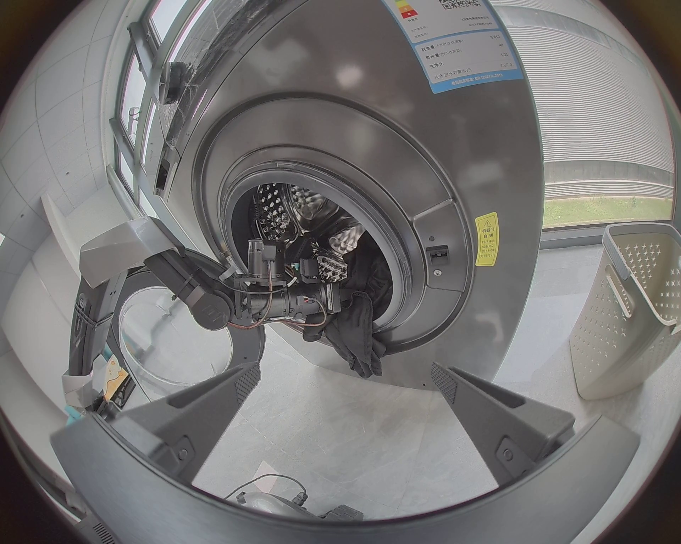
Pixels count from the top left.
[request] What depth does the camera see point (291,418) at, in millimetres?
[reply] 526 millimeters.
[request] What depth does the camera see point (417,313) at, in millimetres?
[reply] 239 millimeters.
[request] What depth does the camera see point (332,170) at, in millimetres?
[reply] 155 millimeters.
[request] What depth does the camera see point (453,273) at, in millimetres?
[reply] 173 millimeters.
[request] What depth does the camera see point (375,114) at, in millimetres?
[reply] 105 millimeters.
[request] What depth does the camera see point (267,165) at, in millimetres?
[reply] 171 millimeters.
